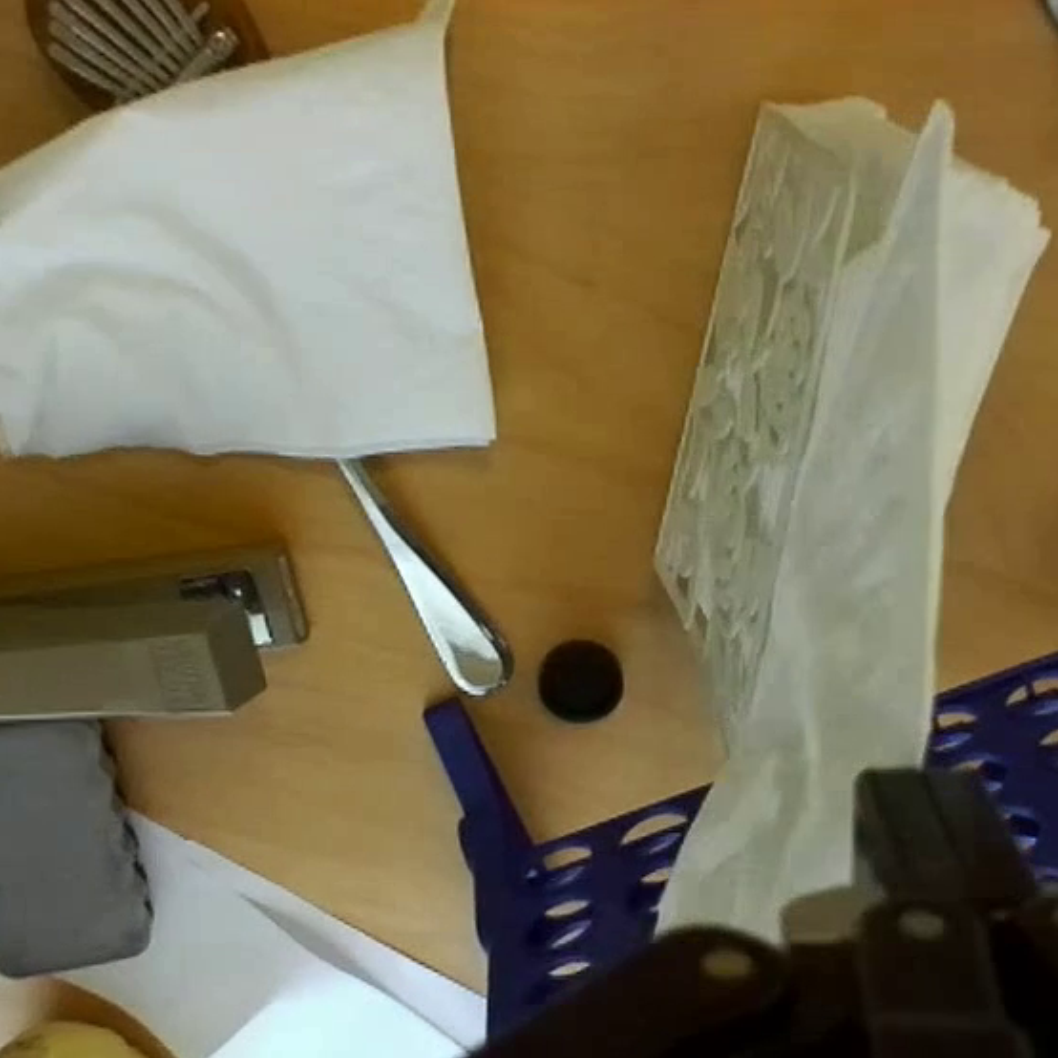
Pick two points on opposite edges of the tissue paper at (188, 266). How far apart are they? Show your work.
Actual size ≈ 11.2 cm
Edge pixels: (170, 90), (208, 453)
Size in the image = √((208 − 170)² + (453 − 90)²) = 365 px
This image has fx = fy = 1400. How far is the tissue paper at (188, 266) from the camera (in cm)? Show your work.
Depth = focal length × actual size / size in the image = 1400 × 11.2 / 365 = 43.0 cm
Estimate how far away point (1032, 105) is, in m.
0.436
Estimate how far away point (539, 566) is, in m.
0.495
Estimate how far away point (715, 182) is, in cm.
43.8
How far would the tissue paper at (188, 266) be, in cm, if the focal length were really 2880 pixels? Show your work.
Depth = focal length × actual size / size in the image = 2880 × 11.2 / 365 = 88.4 cm
